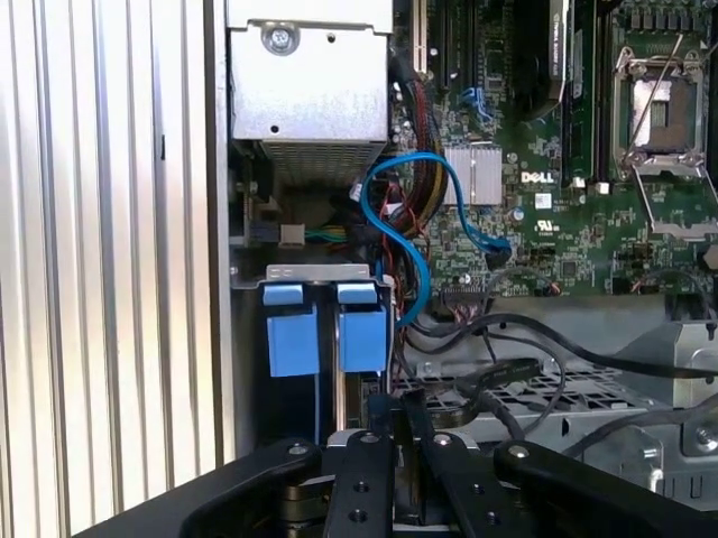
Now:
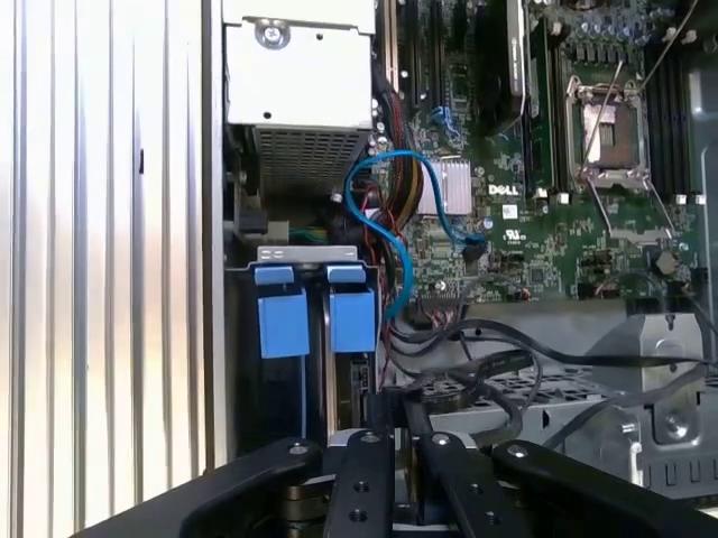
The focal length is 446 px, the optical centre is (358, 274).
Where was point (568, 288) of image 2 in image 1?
[602, 283]
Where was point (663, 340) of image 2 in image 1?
[701, 349]
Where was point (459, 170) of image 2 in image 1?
[490, 157]
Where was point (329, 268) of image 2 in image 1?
[340, 287]
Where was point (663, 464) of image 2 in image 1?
[689, 477]
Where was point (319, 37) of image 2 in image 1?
[330, 39]
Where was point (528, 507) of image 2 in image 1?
on the gripper
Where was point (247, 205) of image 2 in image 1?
[260, 211]
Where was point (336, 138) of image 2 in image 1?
[349, 148]
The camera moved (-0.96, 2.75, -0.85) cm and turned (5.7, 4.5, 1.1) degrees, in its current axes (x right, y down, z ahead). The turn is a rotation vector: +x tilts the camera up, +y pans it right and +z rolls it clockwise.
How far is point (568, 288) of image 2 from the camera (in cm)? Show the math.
Match in image 1: (602, 283)
Lens distortion: small
With the camera's turn undone = (602, 283) rotated by (-5.7, -4.5, -1.1) degrees = (560, 322)
Parallax in y = 322 - 288 = 34 px
Pixels from centre = 322 - 274 = 48 px
Depth = (focal length * move down - pixels from centre * move ahead) / parallax = (446 * 2.75 - 48 * (-0.85)) / 34 = (1226.5 - (-40.8)) / 34 = 1267.3 / 34 = 37.3 cm
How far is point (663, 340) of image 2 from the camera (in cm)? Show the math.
Match in image 1: (701, 349)
Lens distortion: small
With the camera's turn undone = (701, 349) rotated by (-5.7, -4.5, -1.1) degrees = (656, 384)
Parallax in y = 384 - 340 = 44 px
Pixels from centre = 384 - 274 = 110 px
Depth = (focal length * move down - pixels from centre * move ahead) / parallax = (446 * 2.75 - 110 * (-0.85)) / 44 = (1226.5 - (-93.5)) / 44 = 1320 / 44 = 30.0 cm
